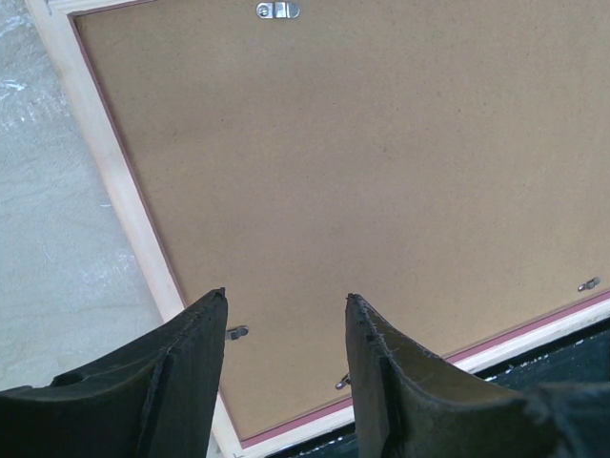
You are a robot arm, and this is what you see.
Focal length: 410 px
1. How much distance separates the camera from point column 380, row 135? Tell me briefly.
Looking through the camera, point column 380, row 135 is about 0.265 meters away.
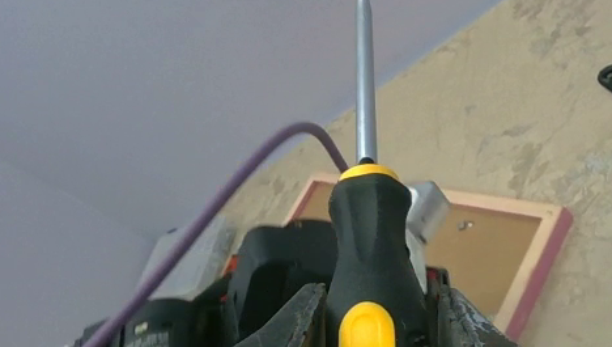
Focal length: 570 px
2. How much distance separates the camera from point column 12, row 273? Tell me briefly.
Looking through the camera, point column 12, row 273 is about 1.019 meters away.
